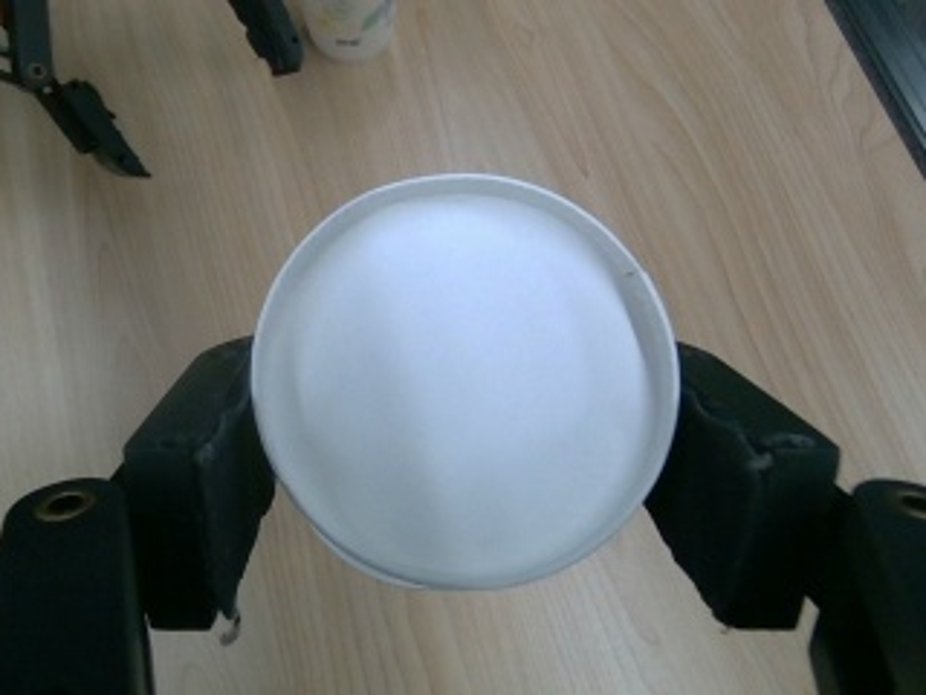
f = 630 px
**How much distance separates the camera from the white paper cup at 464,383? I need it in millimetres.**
83mm.

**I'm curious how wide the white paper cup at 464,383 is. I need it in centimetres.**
Roughly 5.5cm.

